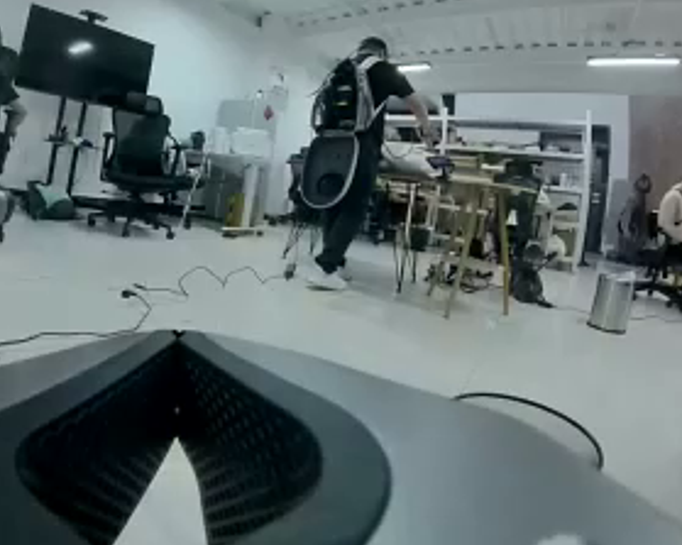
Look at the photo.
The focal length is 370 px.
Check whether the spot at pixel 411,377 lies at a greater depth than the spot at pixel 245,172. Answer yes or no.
no
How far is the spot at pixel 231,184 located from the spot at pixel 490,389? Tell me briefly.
Around 3.4m, point to point.
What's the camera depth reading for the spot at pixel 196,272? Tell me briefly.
That's 1.9m.
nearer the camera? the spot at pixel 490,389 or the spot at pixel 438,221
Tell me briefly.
It looks like the spot at pixel 490,389 is nearer.
